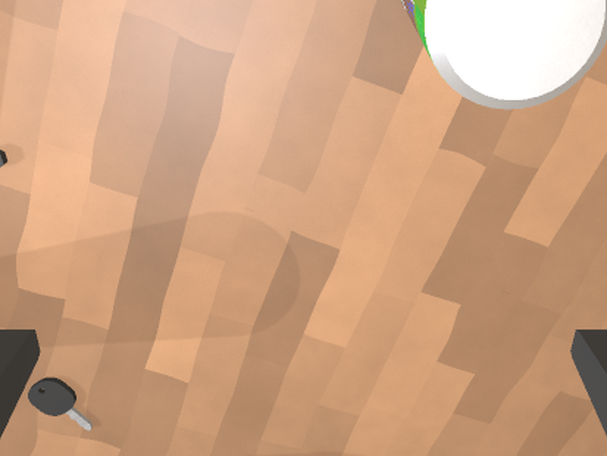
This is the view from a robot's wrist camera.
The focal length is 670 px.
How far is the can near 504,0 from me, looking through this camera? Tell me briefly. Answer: Close to 18 centimeters.
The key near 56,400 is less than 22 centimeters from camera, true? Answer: No
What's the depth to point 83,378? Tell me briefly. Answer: Approximately 42 centimeters.
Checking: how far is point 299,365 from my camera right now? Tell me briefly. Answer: Around 41 centimeters.
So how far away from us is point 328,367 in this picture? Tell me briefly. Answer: Maybe 41 centimeters.
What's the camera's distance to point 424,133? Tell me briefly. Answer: 34 centimeters from the camera.
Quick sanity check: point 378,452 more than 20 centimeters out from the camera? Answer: Yes
